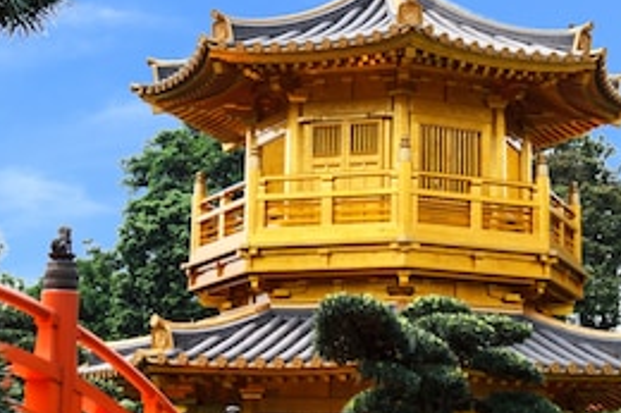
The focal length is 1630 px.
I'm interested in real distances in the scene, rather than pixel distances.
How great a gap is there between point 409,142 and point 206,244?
11.5ft

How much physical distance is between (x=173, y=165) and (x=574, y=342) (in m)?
18.3

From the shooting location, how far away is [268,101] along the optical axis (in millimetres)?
19563

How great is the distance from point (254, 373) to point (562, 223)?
4577 mm

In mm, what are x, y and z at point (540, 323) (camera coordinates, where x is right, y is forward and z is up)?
(2680, 18925, -1361)

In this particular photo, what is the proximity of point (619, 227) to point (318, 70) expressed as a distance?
1932 centimetres

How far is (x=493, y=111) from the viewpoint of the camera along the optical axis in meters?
18.9

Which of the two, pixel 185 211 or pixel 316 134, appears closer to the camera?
pixel 316 134

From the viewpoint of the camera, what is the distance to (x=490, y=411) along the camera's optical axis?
50.1 feet

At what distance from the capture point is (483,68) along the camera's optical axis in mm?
18193

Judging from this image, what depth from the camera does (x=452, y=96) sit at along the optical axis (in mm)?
18684

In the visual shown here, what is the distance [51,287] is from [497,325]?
5.94m

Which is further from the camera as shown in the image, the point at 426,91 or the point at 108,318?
the point at 108,318

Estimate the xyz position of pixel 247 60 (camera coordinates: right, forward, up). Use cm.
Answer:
(-71, 1844, 164)

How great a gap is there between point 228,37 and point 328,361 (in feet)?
14.8

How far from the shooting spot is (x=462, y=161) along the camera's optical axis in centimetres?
1865

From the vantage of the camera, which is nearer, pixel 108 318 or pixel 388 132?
pixel 388 132

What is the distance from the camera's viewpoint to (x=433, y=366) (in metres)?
14.6

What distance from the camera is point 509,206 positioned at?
1864cm

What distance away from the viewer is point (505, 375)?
15.6 metres

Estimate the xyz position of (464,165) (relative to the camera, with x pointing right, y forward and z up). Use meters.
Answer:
(1.77, 18.70, 0.47)
